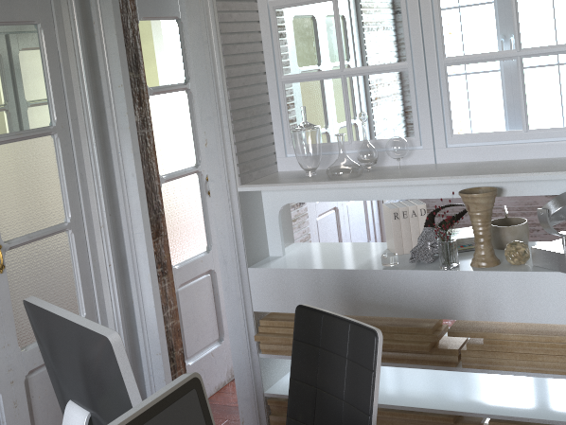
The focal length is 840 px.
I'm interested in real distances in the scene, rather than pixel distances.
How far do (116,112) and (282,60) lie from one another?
0.77 meters

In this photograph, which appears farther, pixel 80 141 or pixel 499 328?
pixel 80 141

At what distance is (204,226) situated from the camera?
14.7ft

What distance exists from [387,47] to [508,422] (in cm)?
152

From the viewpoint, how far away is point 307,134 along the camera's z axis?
11.2 feet

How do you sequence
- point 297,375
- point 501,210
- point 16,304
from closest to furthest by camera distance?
point 297,375 < point 16,304 < point 501,210

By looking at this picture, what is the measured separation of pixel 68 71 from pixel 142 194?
0.63 meters

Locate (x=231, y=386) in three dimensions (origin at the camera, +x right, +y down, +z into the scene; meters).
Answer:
(-0.28, 0.93, 4.59)

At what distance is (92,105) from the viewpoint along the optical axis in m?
3.59

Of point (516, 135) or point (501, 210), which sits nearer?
point (516, 135)

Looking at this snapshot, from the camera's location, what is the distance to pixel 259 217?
3.63 metres

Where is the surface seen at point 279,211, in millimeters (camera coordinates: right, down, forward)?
(-14, -5, 3625)

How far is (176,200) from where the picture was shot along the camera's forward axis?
14.0ft

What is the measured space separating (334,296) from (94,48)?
4.93 ft

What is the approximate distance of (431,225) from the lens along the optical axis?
3308 mm

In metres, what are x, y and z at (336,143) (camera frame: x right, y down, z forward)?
(0.23, -0.30, 3.59)

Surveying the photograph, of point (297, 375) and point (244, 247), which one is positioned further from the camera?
point (244, 247)

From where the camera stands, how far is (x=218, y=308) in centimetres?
458

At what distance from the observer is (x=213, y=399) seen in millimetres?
4436

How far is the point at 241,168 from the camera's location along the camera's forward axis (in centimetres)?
347

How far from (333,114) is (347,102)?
0.09 m

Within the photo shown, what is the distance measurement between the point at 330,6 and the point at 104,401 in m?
2.23

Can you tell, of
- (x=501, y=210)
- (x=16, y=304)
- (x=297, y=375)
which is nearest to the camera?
(x=297, y=375)
